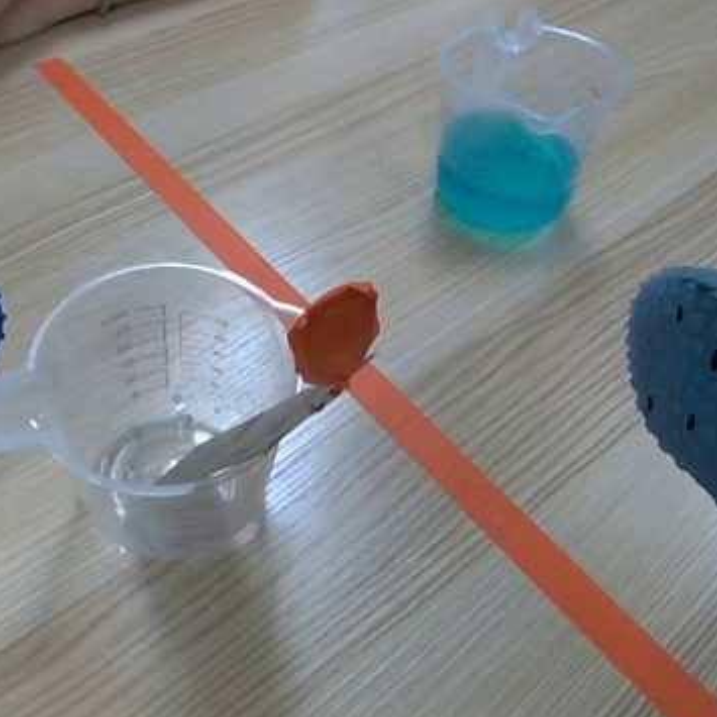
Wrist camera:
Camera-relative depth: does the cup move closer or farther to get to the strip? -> closer
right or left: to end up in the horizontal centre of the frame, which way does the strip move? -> left
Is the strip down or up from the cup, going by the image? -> down
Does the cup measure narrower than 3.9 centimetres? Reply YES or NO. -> NO
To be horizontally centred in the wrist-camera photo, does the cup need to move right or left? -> left
